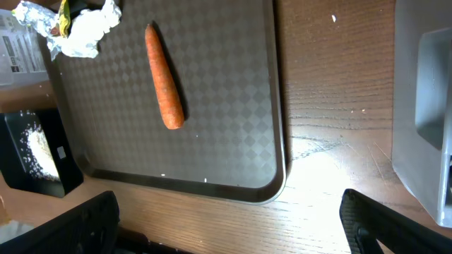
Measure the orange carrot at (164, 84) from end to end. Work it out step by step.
True size ≈ 13.6 cm
Endpoints: (150, 25), (175, 128)
Size in pixels = √((175 - 150)² + (128 - 25)²) = 106 px
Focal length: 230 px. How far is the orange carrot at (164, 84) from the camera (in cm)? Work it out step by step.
Depth = focal length · true size / size in pixels = 230 · 13.6 / 106 = 29.5 cm
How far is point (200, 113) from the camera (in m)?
0.30
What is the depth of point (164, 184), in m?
0.36
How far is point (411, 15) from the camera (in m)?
0.17
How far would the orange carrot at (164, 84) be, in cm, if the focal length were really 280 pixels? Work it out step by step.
Depth = focal length · true size / size in pixels = 280 · 13.6 / 106 = 35.9 cm
